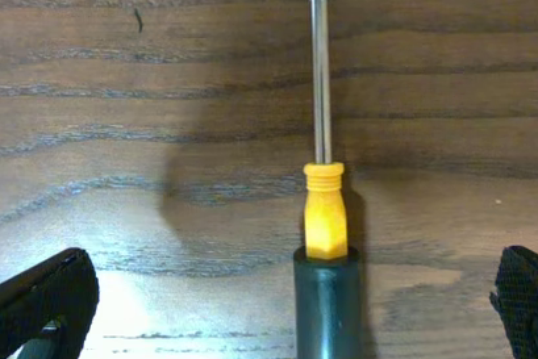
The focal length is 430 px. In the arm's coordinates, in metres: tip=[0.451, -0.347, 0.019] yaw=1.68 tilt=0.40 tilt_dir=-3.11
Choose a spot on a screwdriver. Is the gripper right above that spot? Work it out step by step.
Screwdriver: at (328, 300)
Going straight down, the gripper lands at: (284, 247)
Gap right in the image ≈ 0.010 m
Gap up in the image ≈ -0.009 m
Image right, in the arm's axes = (cos(yaw), sin(yaw)) = (cos(1.68), sin(1.68)) = (-0.109, 0.994)
Image up, in the arm's axes = (-sin(yaw), cos(yaw)) = (-0.994, -0.109)
Move = gap right × image right + gap up × image up = 0.010 × (-0.109, 0.994) + (-0.009) × (-0.994, -0.109) = (0.008, 0.011) m
New position = tip + move = (0.451, -0.347) + (0.008, 0.011) = (0.459, -0.336) m
Length of the move = √(0.008² + 0.011²) = 0.014 m
Lined up (within 0.02 m)? 0.014 < 0.02, so yes
